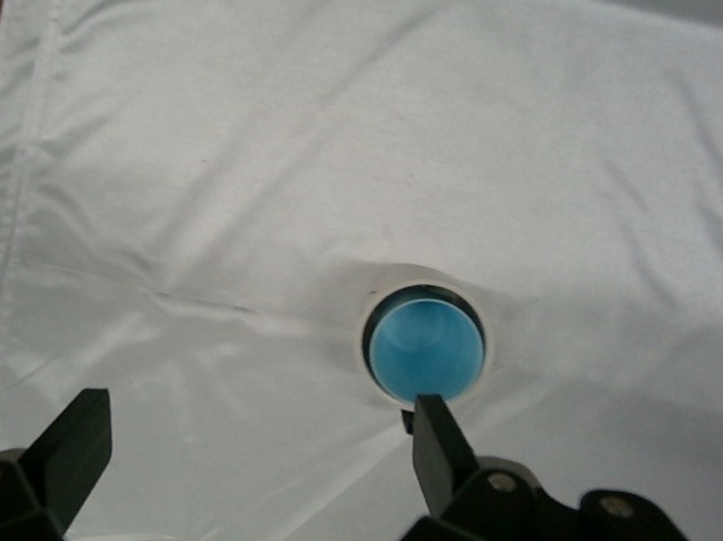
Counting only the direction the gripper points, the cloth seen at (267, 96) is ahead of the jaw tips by 29.6 centimeters.
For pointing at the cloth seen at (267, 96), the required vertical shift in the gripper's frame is up.
